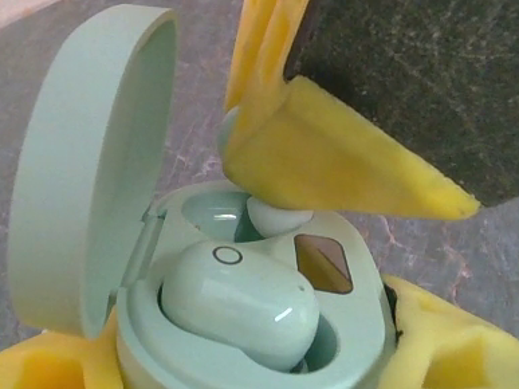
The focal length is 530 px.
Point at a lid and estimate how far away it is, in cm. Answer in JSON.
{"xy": [95, 136], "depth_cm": 5.1}
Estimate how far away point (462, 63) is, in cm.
5.7
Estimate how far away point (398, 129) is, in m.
0.064
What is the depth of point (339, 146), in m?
0.067
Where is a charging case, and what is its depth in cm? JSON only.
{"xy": [86, 187], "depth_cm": 5.0}
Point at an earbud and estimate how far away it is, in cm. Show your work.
Position in the image: (229, 294)
Endpoints: (170, 268), (314, 332)
Apparent size = √((314 − 170)² + (332 − 268)²) = 158 px
Actual size ≈ 2.0 cm
Distance from the camera = focal length × actual size ÷ apparent size = 530 × 2.0 ÷ 158 = 6.7 cm
